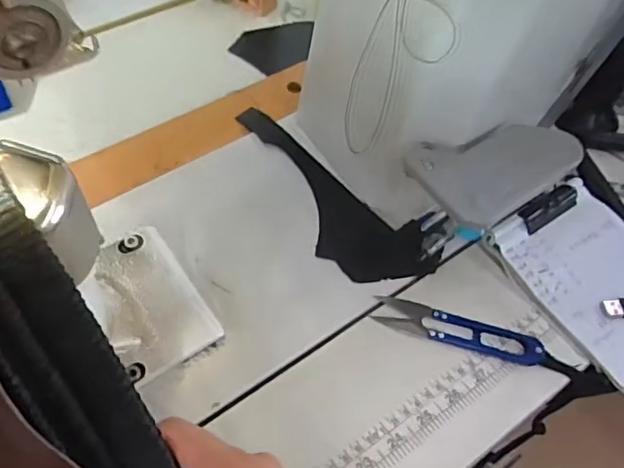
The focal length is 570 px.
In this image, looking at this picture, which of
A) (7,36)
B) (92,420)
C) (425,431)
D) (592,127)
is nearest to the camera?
(7,36)

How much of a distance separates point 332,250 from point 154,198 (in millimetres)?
143

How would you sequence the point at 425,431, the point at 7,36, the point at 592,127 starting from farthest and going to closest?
the point at 592,127, the point at 425,431, the point at 7,36

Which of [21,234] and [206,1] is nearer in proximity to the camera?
[21,234]

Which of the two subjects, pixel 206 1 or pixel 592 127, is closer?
pixel 592 127

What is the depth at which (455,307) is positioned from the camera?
42.5cm

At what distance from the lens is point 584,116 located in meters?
0.534

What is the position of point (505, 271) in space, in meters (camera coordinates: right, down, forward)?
(0.146, 0.028, 0.437)

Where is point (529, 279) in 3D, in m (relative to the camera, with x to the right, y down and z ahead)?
(0.162, 0.034, 0.435)

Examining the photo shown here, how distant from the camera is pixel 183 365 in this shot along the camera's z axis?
1.241 ft

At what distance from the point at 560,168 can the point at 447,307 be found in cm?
12.3

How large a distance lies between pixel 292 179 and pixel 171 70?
7.85 inches

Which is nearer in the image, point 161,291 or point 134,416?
point 134,416

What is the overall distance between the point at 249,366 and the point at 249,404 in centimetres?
2.5

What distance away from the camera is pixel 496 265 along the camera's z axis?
0.440 meters

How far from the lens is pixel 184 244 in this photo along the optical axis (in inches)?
16.57

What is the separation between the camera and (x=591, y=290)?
42.6cm

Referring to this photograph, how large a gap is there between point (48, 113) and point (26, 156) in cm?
29.8

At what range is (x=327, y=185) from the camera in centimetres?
46.7

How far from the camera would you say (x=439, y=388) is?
38.9 cm

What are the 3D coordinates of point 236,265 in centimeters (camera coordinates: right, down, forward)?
(-5.5, 2.3, 41.7)

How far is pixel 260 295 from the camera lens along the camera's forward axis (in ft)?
1.336

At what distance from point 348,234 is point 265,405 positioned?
0.479 feet
